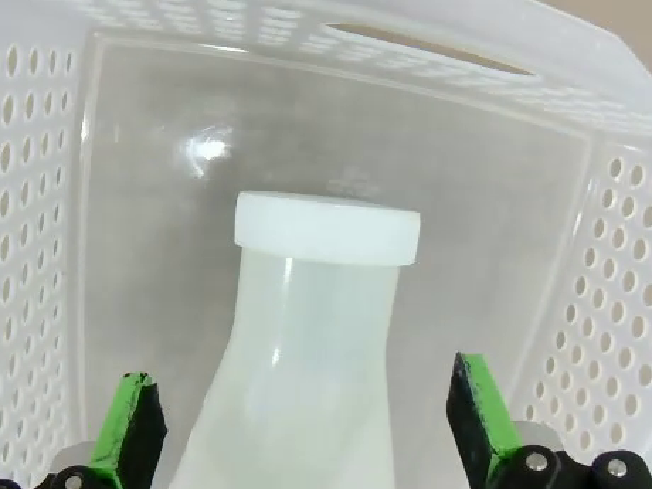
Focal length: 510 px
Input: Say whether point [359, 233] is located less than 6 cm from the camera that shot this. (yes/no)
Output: No.
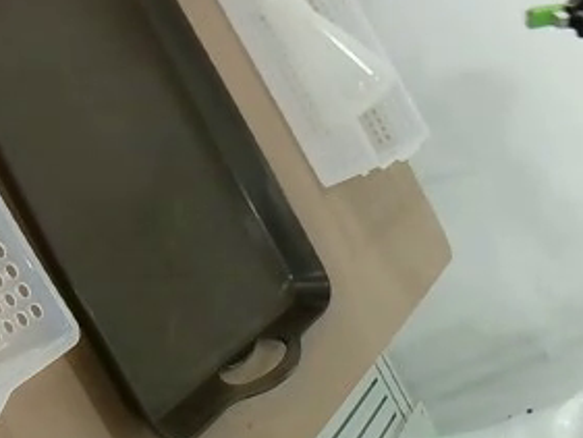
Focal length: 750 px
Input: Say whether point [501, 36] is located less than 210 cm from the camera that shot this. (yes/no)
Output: Yes.
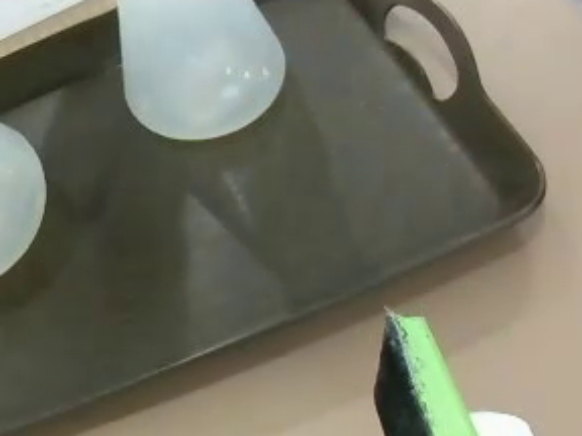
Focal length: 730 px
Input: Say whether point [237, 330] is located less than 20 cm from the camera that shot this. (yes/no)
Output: No.
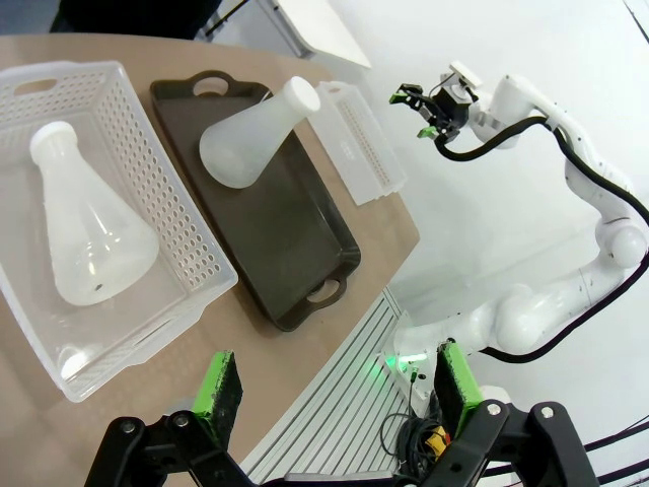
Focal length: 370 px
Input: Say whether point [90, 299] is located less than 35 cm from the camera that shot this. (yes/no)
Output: Yes.
